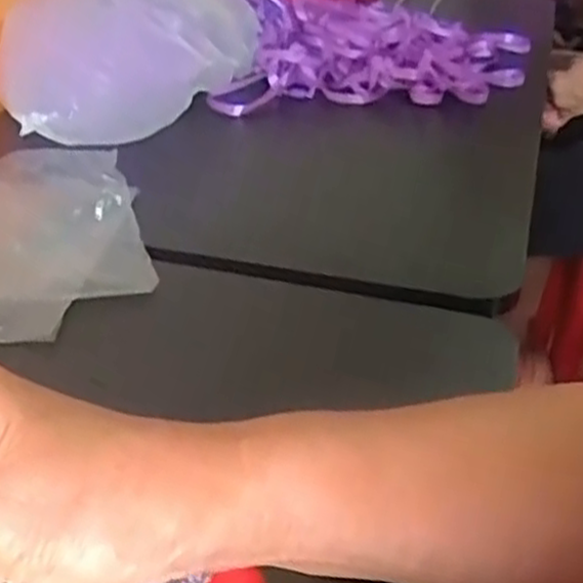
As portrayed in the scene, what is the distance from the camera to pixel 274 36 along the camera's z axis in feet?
2.811

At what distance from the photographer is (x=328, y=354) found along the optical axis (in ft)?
1.898

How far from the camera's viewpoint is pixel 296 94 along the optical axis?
80.7 centimetres

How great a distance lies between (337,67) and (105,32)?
0.238 metres

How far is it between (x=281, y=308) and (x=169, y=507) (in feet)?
1.091

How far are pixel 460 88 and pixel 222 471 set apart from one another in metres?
0.652

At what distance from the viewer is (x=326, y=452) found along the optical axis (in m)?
0.270

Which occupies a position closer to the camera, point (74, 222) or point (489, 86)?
point (74, 222)

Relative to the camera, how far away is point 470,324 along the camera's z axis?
52.4 cm

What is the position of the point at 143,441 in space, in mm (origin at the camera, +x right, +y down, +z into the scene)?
(-43, 44, 238)

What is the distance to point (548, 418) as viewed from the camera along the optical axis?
0.333 metres

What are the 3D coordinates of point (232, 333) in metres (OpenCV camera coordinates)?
(-0.042, 0.030, 0.584)

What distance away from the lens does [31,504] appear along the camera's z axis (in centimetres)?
21.3

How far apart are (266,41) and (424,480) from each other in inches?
25.79

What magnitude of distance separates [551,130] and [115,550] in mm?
1222

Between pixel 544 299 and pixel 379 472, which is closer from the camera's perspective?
pixel 379 472

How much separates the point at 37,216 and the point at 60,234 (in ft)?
0.101

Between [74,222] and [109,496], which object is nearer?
[109,496]

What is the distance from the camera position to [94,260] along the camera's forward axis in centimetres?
53.3

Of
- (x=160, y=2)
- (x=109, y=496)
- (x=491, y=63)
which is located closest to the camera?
(x=109, y=496)

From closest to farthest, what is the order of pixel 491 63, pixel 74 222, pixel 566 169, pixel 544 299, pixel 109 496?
pixel 109 496 → pixel 74 222 → pixel 491 63 → pixel 566 169 → pixel 544 299

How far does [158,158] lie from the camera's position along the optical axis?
0.791 m

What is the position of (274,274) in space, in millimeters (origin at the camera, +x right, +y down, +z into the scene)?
(-11, -11, 535)
